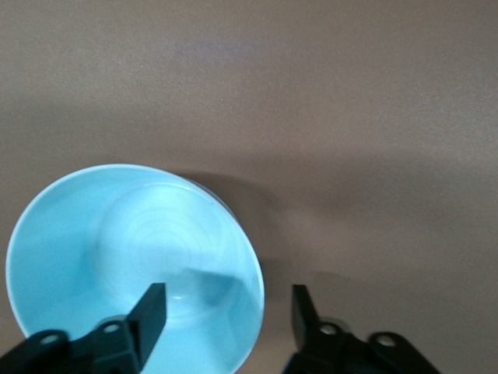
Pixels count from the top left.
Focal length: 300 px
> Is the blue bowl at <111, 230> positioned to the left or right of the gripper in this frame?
Left.
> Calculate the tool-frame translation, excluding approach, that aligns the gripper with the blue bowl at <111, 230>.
Left 69 mm, up 34 mm.
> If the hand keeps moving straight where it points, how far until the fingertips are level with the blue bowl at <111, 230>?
13 mm.
